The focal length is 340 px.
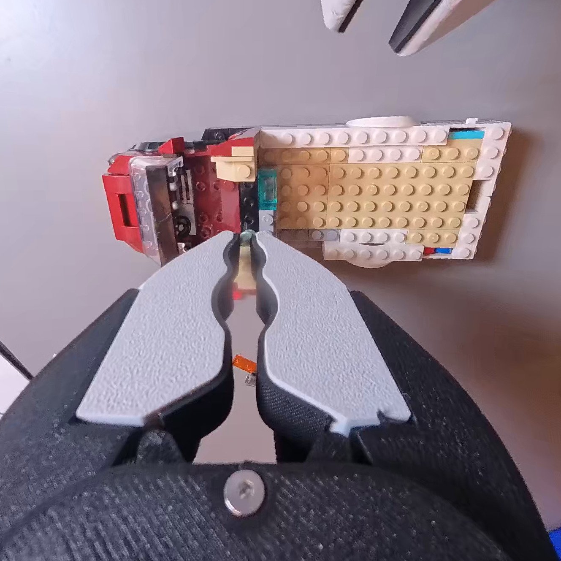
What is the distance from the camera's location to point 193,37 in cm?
14.8

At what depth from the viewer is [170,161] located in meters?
0.128

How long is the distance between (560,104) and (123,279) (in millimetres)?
247

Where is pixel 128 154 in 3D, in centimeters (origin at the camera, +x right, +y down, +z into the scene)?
(-6.9, -5.7, 14.3)

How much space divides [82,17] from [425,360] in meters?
0.197

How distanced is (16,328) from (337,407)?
26.1 centimetres

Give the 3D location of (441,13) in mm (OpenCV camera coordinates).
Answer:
(36, -61, 78)

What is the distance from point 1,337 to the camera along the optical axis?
23.6 cm

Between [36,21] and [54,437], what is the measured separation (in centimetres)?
18.8

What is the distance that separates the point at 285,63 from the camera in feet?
0.505

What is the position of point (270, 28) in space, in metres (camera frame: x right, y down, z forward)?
(-0.005, -0.114, 0.147)

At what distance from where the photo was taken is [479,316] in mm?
222

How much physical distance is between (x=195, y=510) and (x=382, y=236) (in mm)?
151

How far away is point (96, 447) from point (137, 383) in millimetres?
14

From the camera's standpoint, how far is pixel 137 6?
14.1 centimetres

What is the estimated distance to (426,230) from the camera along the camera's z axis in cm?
17.4

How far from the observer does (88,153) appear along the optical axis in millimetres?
172

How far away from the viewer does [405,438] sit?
2.58 inches
